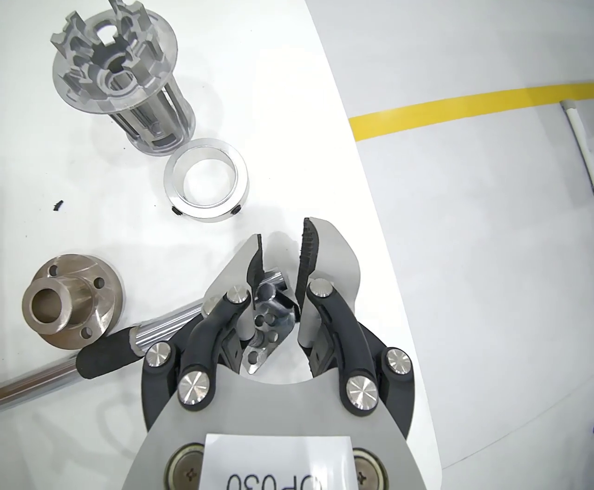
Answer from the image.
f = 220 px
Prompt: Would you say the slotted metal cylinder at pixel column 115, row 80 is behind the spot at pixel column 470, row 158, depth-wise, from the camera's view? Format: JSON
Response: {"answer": false}

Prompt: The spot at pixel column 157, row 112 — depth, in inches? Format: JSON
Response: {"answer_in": 4.5}

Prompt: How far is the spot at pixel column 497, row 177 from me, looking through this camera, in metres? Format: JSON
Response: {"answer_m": 0.920}

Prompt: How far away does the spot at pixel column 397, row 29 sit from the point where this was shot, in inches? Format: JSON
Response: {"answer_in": 36.7}

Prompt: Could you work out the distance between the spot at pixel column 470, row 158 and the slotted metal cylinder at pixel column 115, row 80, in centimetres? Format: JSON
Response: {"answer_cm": 124.0}

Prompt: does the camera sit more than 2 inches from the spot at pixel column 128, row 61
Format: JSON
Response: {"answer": true}

